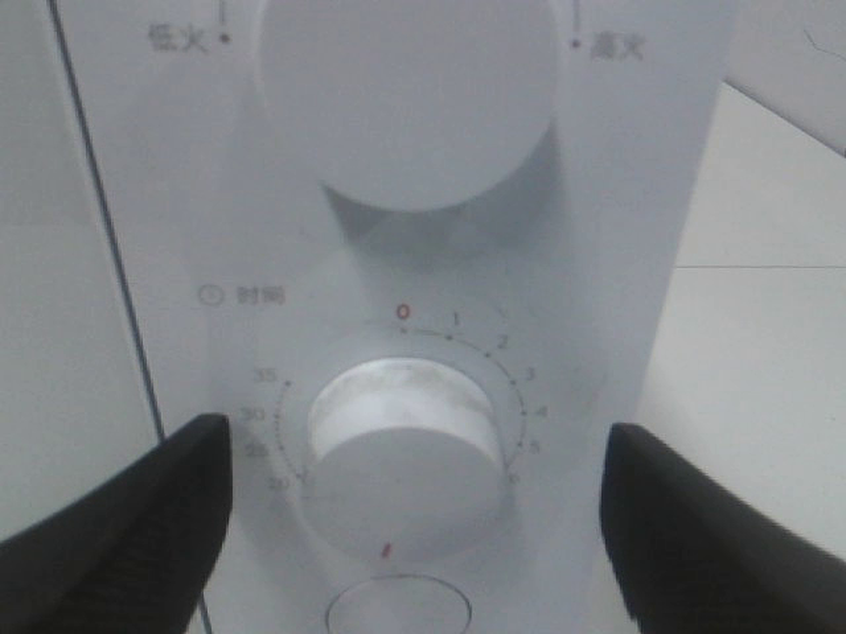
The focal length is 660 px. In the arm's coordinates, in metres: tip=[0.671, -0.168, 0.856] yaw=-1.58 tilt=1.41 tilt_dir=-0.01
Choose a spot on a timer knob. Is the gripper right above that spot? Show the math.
Timer knob: at (398, 416)
Going straight down, the gripper lands at: (425, 465)
Offset right in the picture ≈ -0.006 m
Offset up in the picture ≈ -0.005 m (measured in the arm's xy plane; from this camera angle, the point appears above the landing spot)
Picture right, in the arm's axes = (cos(yaw), sin(yaw)) = (cos(-1.58), sin(-1.58)) = (-0.009, -1.000)
Picture up, in the arm's axes = (-sin(yaw), cos(yaw)) = (1.000, -0.009)
Move = offset right × picture right + offset up × picture up = -0.006 × (-0.009, -1.000) + (-0.005) × (1.000, -0.009) = (-0.005, 0.006) m
Goal = tip + move = (0.671, -0.168) + (-0.005, 0.006) = (0.666, -0.162) m
Length of the move = √((-0.005)² + 0.006²) = 0.008 m
Lined up (within 0.02 m)? 0.008 < 0.02, so yes
